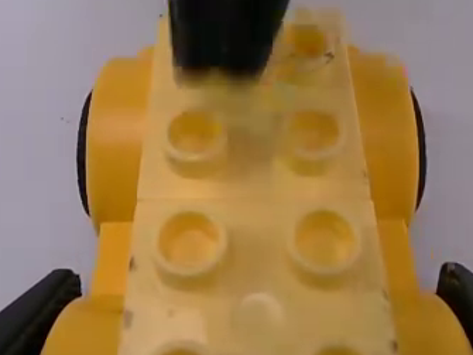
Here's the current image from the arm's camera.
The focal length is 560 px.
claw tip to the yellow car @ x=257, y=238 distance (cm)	3
